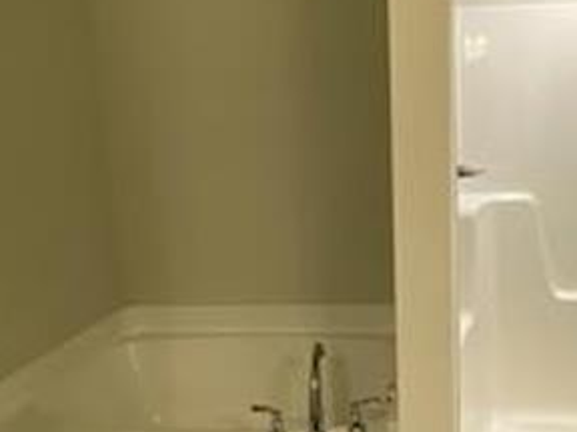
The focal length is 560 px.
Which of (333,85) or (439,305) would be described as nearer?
(439,305)

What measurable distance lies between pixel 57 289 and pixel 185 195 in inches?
22.7

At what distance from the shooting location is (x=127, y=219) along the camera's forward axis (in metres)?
2.58

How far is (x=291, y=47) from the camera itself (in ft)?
7.38

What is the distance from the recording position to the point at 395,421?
134 cm

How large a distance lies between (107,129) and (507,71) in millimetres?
1662

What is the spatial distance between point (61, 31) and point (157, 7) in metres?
0.36

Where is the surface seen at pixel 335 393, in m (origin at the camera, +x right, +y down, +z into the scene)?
(0.21, 0.70, 2.28)

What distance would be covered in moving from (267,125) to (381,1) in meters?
0.67

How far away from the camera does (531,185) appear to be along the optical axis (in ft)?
7.14

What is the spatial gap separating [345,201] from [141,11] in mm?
1115

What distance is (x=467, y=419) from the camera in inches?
79.1

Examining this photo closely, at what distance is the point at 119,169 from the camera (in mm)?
2539

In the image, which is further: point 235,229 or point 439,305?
point 235,229

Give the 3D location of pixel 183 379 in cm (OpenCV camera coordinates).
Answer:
(-41, 68, 252)

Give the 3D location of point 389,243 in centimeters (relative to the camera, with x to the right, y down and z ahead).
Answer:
(42, 11, 226)

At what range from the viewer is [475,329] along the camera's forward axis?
213 cm

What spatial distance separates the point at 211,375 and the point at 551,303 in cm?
145

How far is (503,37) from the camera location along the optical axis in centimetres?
210

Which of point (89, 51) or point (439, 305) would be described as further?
point (89, 51)

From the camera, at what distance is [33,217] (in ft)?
7.07
